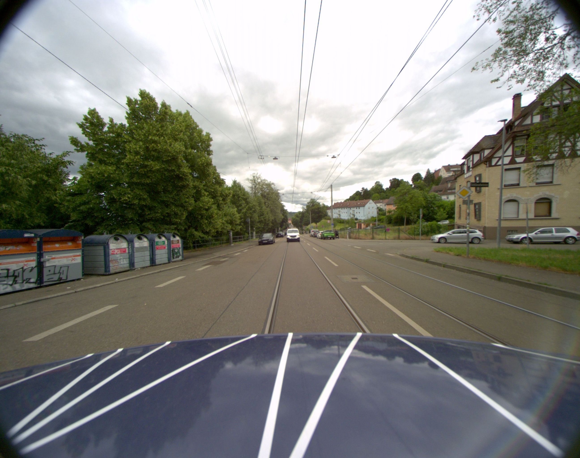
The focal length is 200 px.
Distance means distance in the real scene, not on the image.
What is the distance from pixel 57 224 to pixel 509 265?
78.2 feet

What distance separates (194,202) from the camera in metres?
19.6

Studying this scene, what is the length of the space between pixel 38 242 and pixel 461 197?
15.6m

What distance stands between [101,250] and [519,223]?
32971 mm

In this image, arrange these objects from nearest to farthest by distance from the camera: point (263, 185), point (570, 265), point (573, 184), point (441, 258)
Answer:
point (570, 265) < point (441, 258) < point (573, 184) < point (263, 185)

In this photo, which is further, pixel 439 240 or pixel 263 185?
pixel 263 185

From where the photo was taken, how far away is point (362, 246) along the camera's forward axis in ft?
66.3

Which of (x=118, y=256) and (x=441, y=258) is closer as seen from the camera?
(x=118, y=256)

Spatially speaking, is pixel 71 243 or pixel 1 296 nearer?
pixel 1 296

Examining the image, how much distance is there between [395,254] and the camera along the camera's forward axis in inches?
534

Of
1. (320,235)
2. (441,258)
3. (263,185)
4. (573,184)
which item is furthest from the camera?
(263,185)

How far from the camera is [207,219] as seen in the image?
18363 mm

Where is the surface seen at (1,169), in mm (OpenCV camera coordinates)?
(-9247, -1971, 6489)

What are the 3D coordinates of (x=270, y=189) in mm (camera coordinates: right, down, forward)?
(-5083, -10448, 50534)

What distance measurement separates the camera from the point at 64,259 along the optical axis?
23.8 ft

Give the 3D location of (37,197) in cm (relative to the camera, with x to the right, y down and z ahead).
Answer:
(-1065, -141, 854)

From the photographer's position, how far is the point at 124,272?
29.5ft

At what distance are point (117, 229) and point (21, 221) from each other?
4.75 meters

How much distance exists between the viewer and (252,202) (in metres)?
29.6

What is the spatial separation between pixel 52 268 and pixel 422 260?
14.5 m

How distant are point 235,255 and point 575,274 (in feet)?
52.2

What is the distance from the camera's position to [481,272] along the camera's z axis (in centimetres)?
696

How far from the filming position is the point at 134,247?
9.54m
